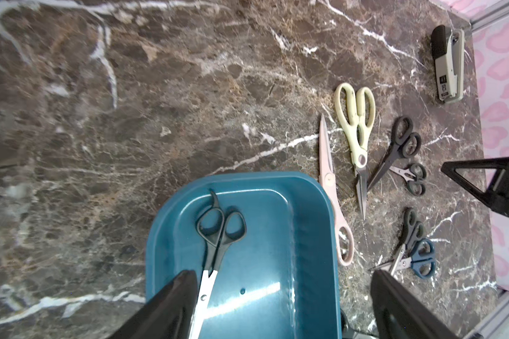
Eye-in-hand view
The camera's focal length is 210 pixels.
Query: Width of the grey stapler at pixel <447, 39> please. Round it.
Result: The physical width of the grey stapler at pixel <447, 39> comes out to 6 centimeters.
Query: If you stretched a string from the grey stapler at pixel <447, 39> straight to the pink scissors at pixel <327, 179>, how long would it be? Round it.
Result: The real-world distance between the grey stapler at pixel <447, 39> and the pink scissors at pixel <327, 179> is approximately 41 centimeters.
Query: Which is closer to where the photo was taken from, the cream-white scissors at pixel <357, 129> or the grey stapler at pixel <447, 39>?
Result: Of the cream-white scissors at pixel <357, 129> and the grey stapler at pixel <447, 39>, the camera is closer to the cream-white scissors.
